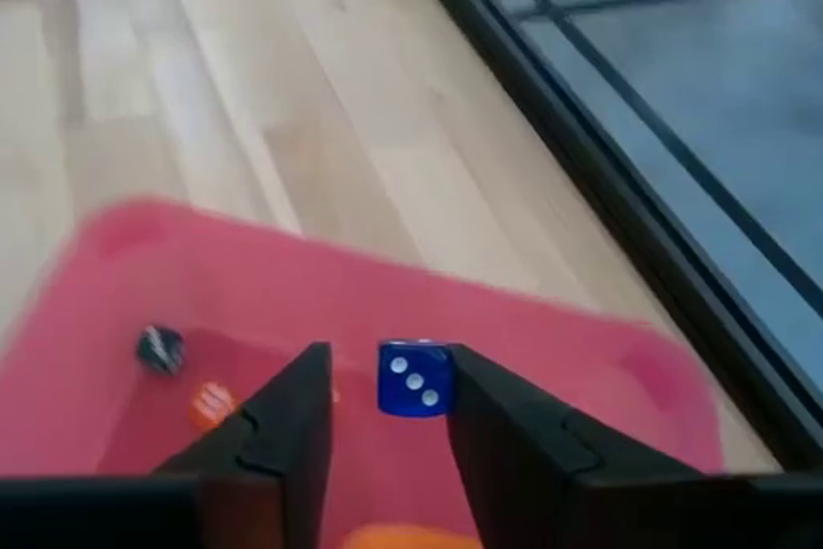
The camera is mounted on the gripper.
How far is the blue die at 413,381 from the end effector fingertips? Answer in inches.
approx 0.4 inches

